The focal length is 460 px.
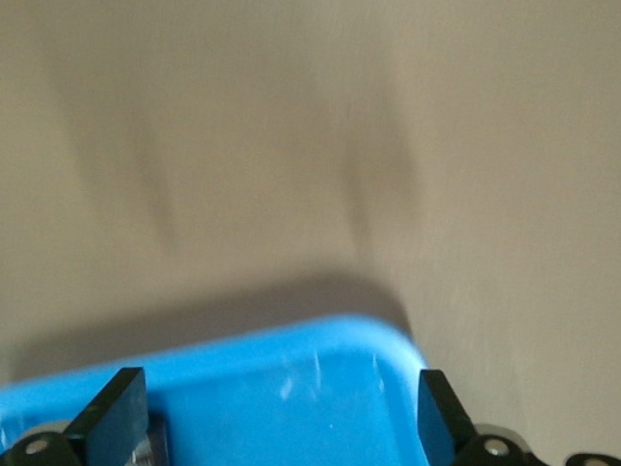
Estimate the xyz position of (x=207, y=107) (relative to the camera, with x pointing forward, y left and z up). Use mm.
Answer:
(217, 49, 59)

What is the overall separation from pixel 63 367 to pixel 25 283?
5.1cm

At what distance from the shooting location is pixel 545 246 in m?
0.216

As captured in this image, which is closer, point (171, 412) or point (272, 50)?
point (272, 50)

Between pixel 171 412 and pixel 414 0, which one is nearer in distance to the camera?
pixel 414 0

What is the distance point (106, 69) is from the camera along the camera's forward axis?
0.715 feet

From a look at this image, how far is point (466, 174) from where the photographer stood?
21.3 cm

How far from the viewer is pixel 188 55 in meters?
0.213

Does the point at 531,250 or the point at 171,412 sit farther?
the point at 171,412

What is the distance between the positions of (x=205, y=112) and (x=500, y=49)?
0.137 m

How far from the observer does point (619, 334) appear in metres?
0.222

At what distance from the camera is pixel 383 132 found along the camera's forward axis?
0.212 metres

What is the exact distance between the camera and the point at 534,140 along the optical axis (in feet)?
0.680

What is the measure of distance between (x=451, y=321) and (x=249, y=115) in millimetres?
140

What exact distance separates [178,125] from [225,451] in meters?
0.172

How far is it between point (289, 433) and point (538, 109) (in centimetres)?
20.0

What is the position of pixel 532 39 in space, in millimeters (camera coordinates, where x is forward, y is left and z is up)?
(199, -97, 85)

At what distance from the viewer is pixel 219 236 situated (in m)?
0.230

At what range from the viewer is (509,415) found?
235mm

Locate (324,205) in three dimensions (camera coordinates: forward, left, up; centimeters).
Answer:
(22.2, -0.7, 1.3)

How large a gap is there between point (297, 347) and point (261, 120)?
0.105m

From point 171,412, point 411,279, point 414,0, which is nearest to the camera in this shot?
point 414,0

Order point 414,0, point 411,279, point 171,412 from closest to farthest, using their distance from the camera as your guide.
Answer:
point 414,0, point 411,279, point 171,412
